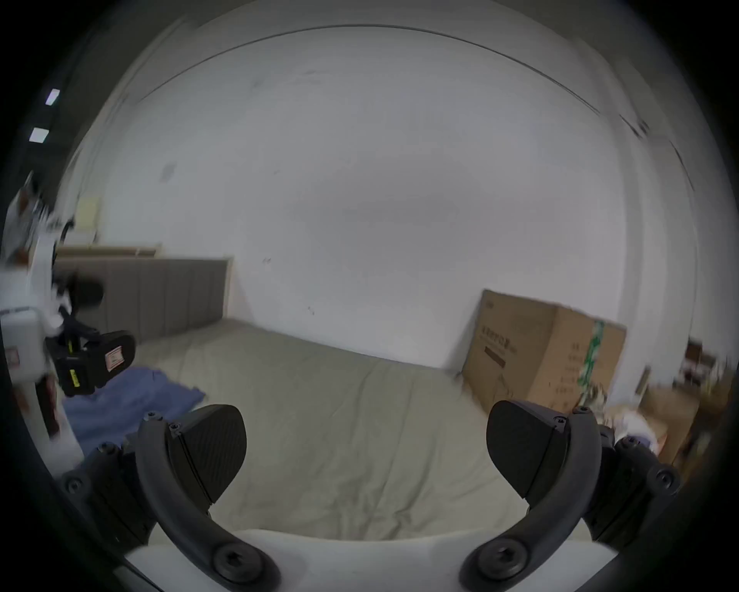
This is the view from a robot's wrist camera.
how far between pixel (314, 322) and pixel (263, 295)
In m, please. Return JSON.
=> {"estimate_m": 0.356}
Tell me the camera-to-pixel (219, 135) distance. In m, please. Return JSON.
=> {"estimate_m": 1.094}
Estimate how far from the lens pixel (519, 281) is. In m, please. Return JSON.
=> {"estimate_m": 1.073}
